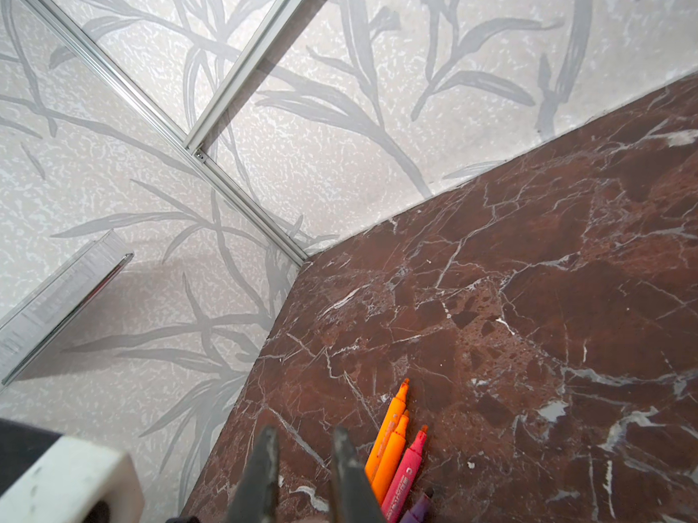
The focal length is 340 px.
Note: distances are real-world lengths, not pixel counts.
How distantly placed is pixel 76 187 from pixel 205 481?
22.17 inches

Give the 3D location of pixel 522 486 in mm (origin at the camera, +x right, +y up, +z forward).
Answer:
(126, -157, 281)

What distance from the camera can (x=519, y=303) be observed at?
1.262 ft

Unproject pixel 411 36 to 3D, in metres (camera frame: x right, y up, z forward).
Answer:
(0.088, 0.313, 0.510)

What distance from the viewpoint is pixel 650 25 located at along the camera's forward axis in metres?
0.443

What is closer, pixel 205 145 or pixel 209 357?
pixel 209 357

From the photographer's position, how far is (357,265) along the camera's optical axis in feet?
2.210

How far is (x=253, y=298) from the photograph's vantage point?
81.5cm

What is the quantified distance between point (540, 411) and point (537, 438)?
21 mm

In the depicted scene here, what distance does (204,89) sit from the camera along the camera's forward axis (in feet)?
2.153

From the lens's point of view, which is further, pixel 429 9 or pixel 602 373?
pixel 429 9

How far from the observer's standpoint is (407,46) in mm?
521

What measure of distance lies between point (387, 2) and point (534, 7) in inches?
7.28

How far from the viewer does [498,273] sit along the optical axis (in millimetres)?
429

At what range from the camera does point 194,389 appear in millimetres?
665

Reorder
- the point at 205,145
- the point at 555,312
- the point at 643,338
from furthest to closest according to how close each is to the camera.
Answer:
the point at 205,145 → the point at 555,312 → the point at 643,338

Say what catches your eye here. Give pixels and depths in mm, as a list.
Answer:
- purple pen [413, 516]: 302 mm
- bare pink-red pen [406, 471]: 331 mm

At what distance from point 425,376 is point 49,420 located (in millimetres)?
587
